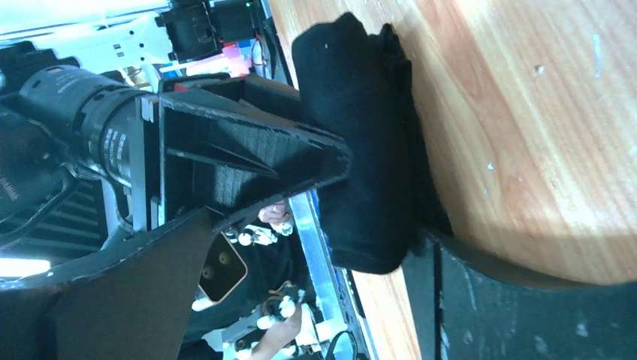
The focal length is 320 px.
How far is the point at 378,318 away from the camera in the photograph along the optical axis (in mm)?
253

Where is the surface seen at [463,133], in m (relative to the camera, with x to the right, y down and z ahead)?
(0.039, -0.012, 0.085)

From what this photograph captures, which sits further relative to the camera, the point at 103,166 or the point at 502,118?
the point at 103,166

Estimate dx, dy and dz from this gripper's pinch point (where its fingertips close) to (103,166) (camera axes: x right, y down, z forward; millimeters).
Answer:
(-109, -24, 24)

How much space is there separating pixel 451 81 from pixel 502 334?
0.061 metres

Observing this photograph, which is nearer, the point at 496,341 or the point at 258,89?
the point at 496,341

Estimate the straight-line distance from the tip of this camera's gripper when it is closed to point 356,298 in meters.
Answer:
0.239

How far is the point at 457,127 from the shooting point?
0.087m

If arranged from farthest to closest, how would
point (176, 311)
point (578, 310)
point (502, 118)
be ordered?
1. point (176, 311)
2. point (502, 118)
3. point (578, 310)

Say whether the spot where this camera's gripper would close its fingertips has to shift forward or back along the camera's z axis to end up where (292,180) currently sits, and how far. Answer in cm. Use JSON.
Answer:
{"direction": "back", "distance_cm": 2.4}

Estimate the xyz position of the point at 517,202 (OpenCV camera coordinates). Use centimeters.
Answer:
(4.6, 0.6, 7.2)

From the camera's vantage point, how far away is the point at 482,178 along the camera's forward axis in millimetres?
82

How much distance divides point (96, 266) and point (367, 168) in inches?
3.31

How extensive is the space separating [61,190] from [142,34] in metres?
0.335

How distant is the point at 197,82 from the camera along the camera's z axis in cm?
15.4

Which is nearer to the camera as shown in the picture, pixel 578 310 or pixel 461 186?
pixel 578 310

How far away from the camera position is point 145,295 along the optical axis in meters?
0.093

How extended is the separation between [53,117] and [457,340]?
0.223m

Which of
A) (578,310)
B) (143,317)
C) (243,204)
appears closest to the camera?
(578,310)

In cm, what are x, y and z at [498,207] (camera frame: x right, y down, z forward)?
(4.5, 0.7, 7.9)

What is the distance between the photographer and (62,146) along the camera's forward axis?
0.182 metres

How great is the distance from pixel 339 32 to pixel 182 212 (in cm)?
10.3

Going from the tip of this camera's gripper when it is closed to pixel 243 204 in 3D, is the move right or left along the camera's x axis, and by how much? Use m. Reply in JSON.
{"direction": "left", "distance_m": 0.025}

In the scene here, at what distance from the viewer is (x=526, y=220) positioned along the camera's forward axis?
7.1 centimetres

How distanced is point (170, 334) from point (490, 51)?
12.6 cm

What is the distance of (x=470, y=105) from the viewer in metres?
0.079

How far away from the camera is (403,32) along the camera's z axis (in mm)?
102
